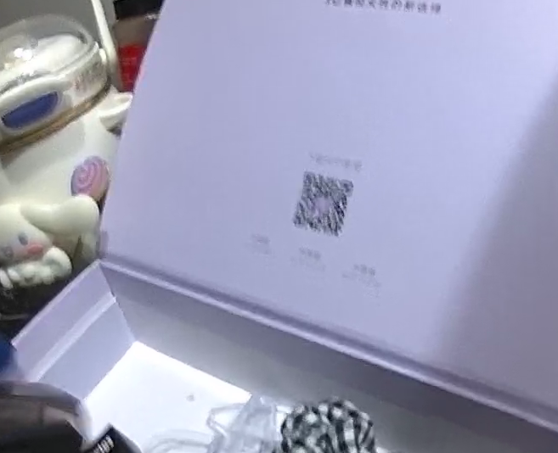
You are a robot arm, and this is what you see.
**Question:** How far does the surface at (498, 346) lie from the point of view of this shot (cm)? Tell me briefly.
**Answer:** The surface at (498, 346) is at a depth of 14.6 cm.

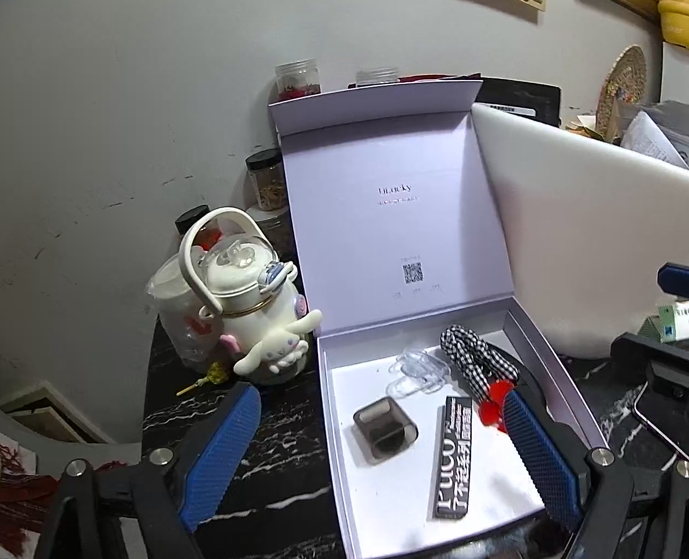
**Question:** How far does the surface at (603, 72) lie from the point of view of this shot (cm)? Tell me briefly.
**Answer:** The surface at (603, 72) is at a depth of 51.2 cm.

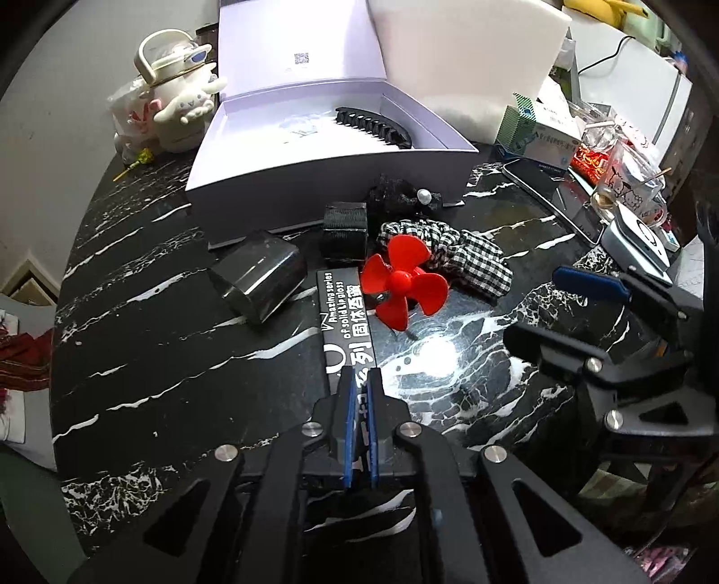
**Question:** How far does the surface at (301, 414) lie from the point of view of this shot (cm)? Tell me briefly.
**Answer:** The surface at (301, 414) is at a depth of 13.8 cm.

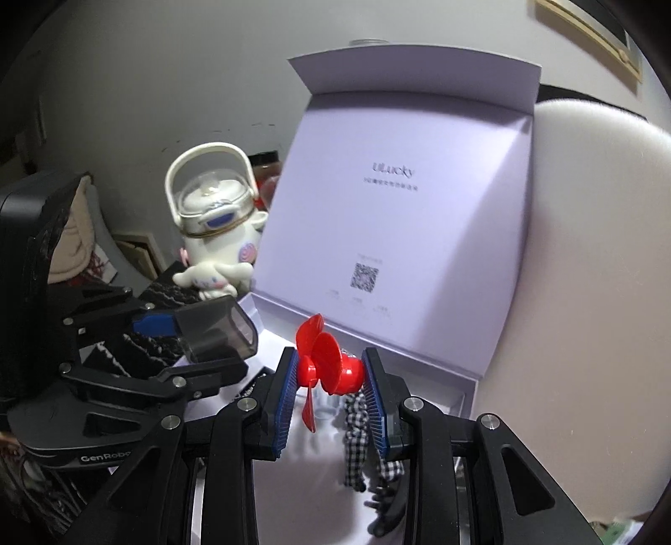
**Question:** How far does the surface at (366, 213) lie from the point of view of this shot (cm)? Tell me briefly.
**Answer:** The surface at (366, 213) is at a depth of 19.8 cm.

